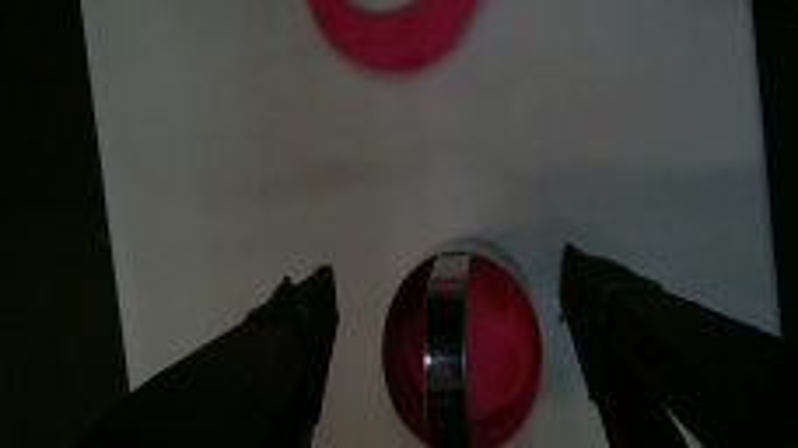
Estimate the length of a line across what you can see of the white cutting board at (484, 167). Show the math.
Physical size ~ 26.1 cm
Edges: (108, 199), (760, 145)
Size in the image = sqrt((760 - 108)**2 + (199 - 145)**2) = 654 px
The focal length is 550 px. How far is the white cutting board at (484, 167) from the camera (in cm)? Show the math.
Distance = focal length * physical size / size in the image = 550 * 26.1 / 654 = 21.9 cm
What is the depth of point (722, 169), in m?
0.195
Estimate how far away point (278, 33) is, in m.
0.221
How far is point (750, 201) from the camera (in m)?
0.194
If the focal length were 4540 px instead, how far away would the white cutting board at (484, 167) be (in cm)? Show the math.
Distance = focal length * physical size / size in the image = 4540 * 26.1 / 654 = 181.2 cm
